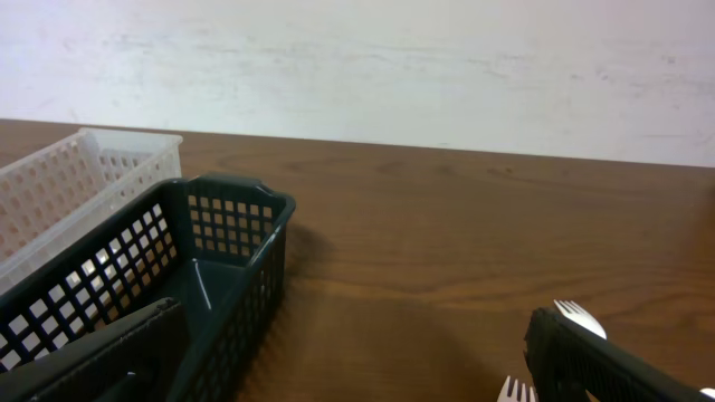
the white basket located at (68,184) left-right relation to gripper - left
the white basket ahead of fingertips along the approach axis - 28.1 cm
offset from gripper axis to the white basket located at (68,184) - 30.7 cm to the left, then 7.4 cm down
